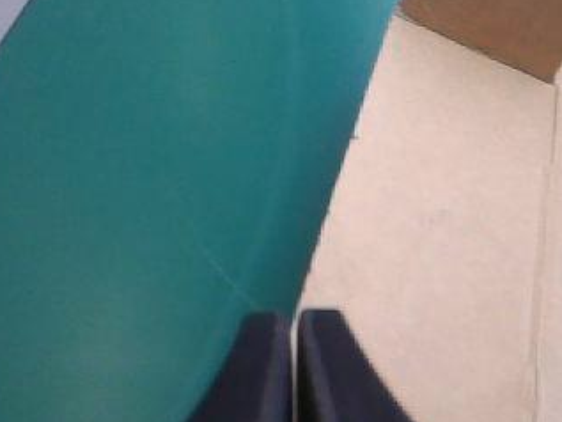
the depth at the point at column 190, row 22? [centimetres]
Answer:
Close to 54.6 cm.
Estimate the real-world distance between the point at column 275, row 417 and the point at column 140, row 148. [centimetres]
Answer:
About 38.9 cm, straight-line.
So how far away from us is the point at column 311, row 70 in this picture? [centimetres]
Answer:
The depth is 50.4 cm.
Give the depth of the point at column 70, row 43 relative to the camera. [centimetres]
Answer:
Approximately 53.8 cm.
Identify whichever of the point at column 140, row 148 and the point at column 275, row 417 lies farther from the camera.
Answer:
The point at column 140, row 148 is further.
